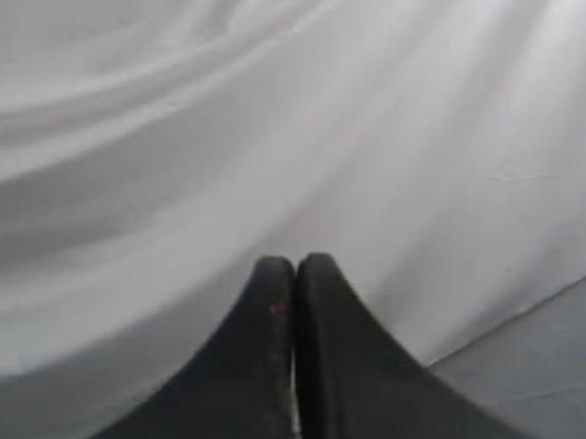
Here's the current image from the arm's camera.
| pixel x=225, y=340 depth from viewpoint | 3.6 inches |
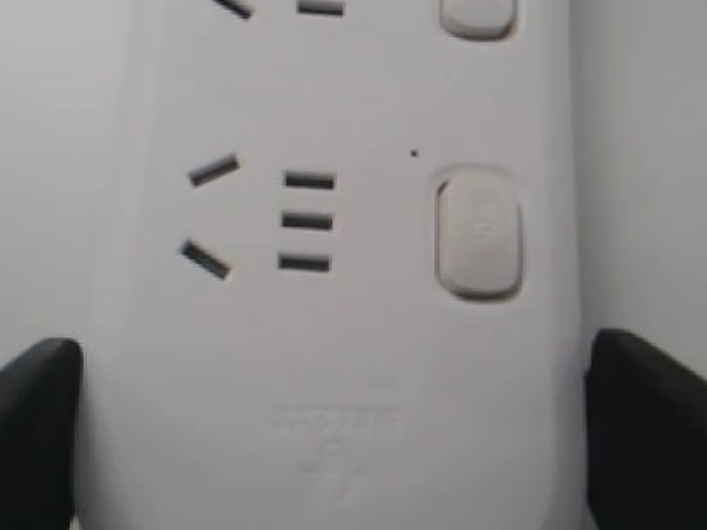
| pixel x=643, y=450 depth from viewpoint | 4.2 inches |
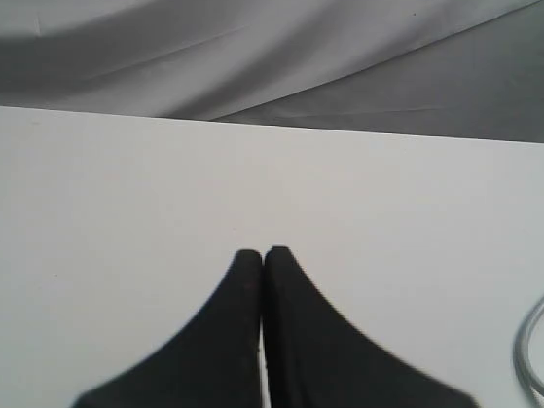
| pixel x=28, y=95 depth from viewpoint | 47.2 inches |
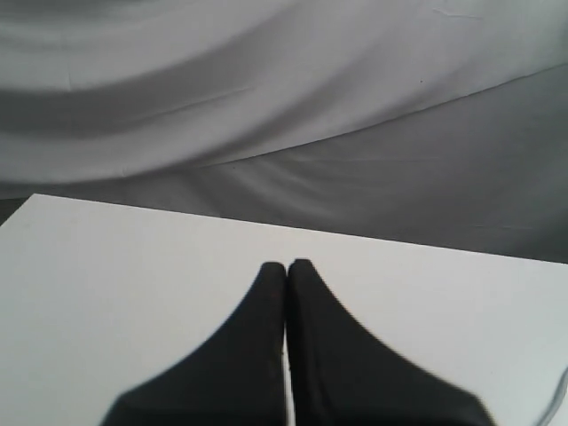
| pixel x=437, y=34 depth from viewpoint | 39.3 inches |
